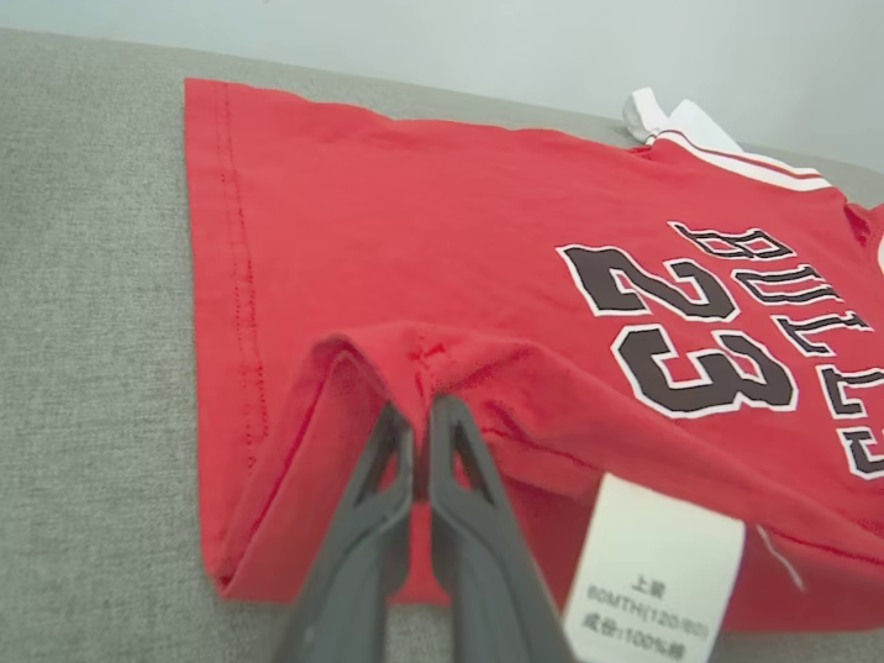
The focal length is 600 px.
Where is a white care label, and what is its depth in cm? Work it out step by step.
Pixel: (664, 546)
Edges: (578, 564), (725, 608)
Apparent span = sqrt((725 - 578)^2 + (608 - 564)^2) = 153 px
Physical span ≈ 2.6 cm
Distance = focal length * physical span / apparent span = 600 * 2.6 / 153 = 10.2 cm
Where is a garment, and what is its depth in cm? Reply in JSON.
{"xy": [692, 327], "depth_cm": 23.3}
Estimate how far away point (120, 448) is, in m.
0.14
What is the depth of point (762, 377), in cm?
22.5
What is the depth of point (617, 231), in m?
0.27
